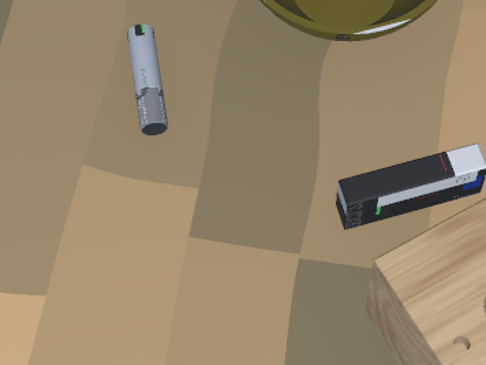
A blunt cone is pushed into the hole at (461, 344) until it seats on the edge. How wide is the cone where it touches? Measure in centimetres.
0.5
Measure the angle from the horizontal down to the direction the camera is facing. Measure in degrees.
65
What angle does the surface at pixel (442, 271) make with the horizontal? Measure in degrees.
0
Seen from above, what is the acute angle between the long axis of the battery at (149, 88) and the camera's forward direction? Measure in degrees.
6
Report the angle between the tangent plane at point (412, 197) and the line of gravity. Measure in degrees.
0
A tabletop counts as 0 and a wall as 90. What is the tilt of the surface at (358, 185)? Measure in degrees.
1
